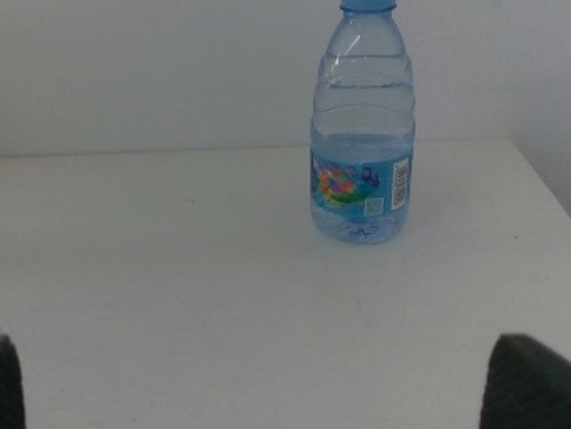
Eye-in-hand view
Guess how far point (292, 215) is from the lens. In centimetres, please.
54.9
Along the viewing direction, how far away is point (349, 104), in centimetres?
46.7
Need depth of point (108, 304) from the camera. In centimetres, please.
44.8
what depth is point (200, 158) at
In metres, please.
0.640
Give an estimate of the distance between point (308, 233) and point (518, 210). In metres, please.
0.154
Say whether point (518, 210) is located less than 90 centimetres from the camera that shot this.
Yes
